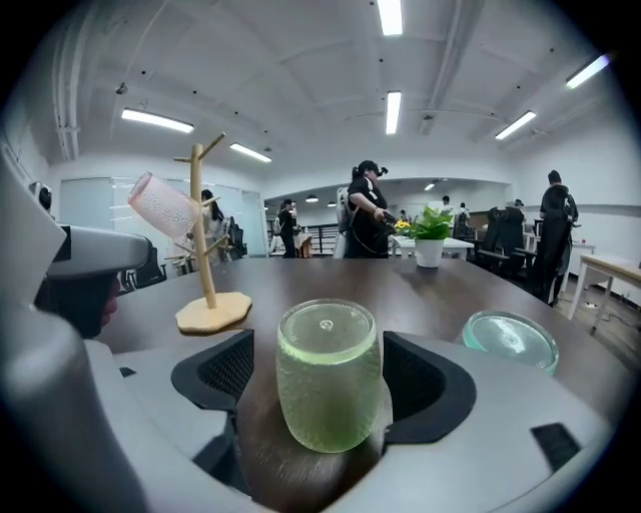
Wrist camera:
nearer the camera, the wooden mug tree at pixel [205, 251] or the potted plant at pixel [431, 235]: The wooden mug tree
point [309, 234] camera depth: 4.04 meters
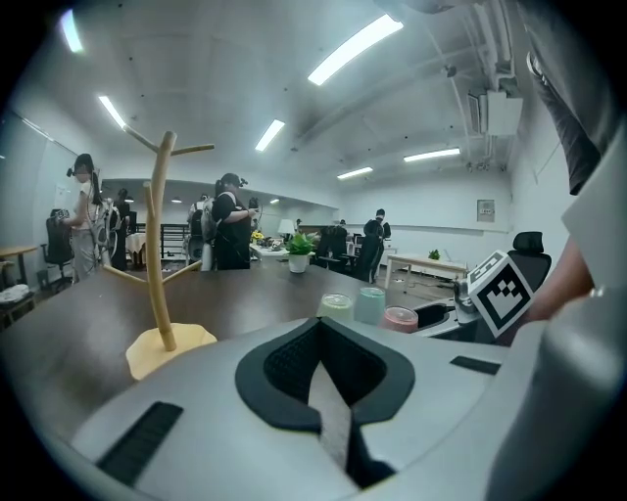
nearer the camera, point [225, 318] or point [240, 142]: Point [225, 318]
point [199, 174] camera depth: 3.04 meters
